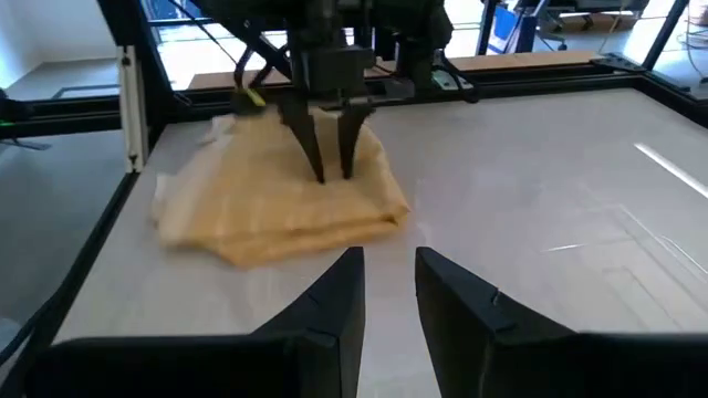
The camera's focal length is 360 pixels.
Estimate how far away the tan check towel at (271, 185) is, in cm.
36.8
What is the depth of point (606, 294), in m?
0.283
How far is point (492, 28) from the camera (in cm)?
257.9
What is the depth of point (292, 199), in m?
0.350
